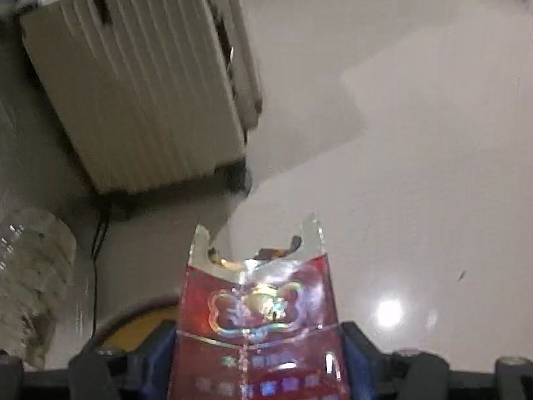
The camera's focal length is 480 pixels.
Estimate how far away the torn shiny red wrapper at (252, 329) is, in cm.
13.1
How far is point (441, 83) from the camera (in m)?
1.241
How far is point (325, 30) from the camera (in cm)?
157.8
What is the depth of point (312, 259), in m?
0.147
